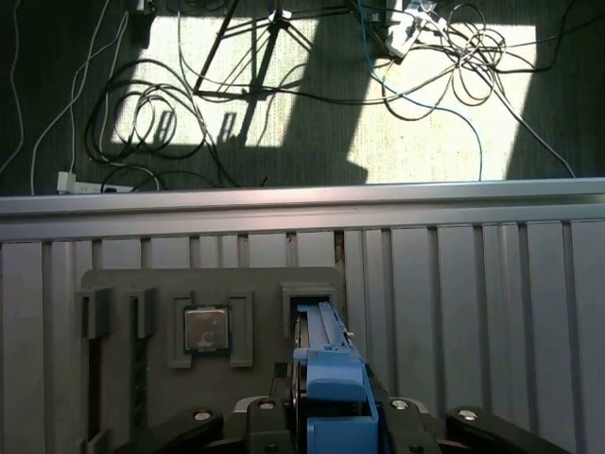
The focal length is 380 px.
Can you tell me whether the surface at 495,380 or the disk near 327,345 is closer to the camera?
disk near 327,345
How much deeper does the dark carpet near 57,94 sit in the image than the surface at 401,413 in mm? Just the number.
1050
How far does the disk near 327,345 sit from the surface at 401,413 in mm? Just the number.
49
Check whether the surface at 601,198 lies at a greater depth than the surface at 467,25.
nope
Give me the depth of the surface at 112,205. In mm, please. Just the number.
306
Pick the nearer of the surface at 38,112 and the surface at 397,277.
surface at 397,277
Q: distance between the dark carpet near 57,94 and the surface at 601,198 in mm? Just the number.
1385
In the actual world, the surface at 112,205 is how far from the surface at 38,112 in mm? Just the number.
1135
